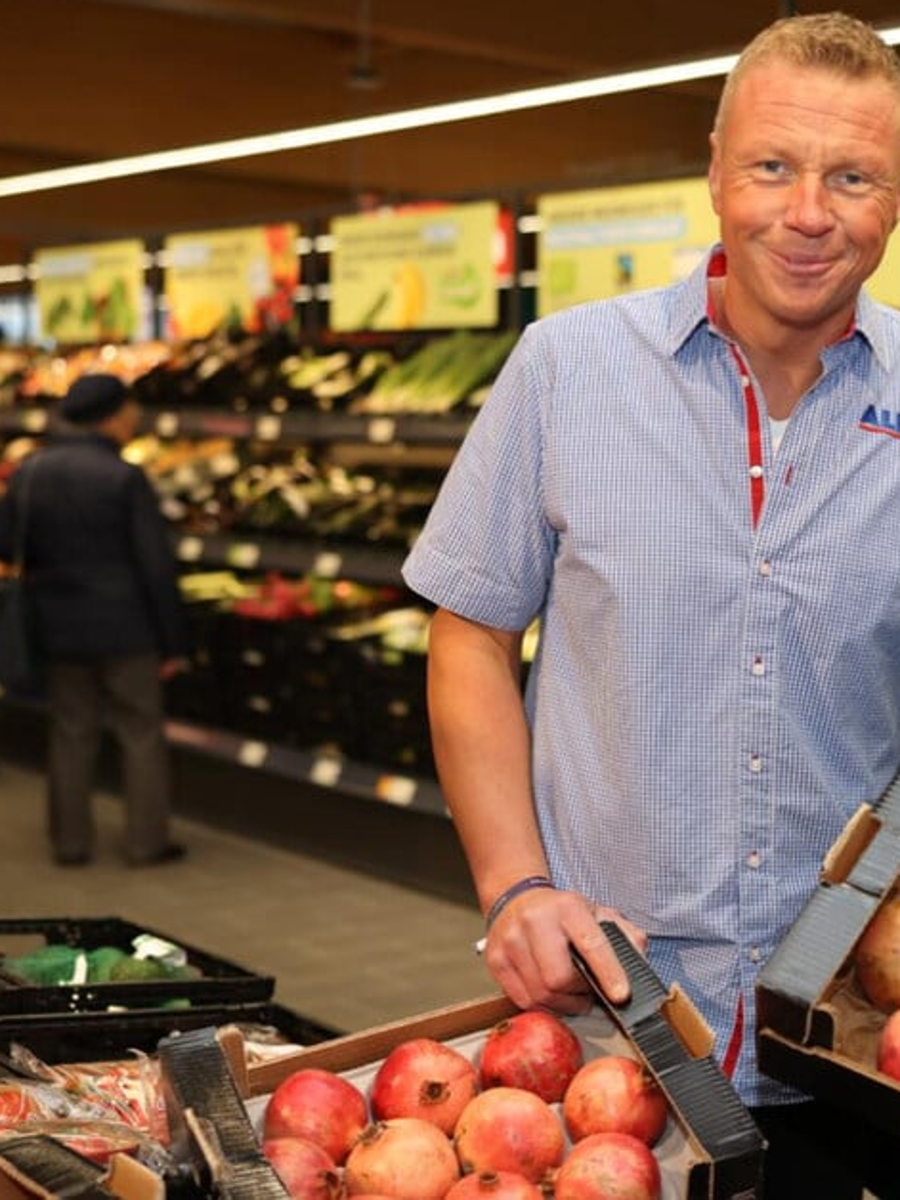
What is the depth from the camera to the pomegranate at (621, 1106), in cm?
158.1
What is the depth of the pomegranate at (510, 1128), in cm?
155.3
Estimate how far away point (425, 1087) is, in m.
1.620
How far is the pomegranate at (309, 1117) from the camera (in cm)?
156.2
